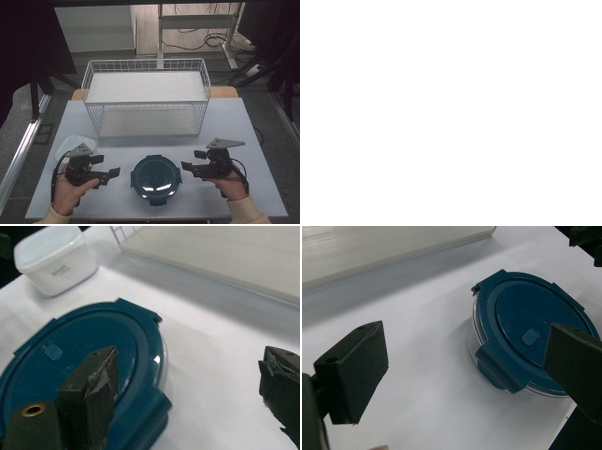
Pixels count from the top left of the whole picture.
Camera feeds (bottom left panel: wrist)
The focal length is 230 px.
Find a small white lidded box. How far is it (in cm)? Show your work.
Pixel: (57, 255)
Edge pixels: (26, 276), (86, 240)
Apparent span = √((86 - 26)² + (276 - 240)²) = 70 px
Real span ≈ 10.4 cm
Depth = focal length × real span / apparent span = 230 × 10.4 / 70 = 34.2 cm
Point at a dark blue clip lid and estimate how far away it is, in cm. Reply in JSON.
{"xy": [33, 374], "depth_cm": 18.6}
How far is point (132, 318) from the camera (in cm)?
19.6
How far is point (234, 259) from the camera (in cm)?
28.7
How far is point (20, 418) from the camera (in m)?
0.06
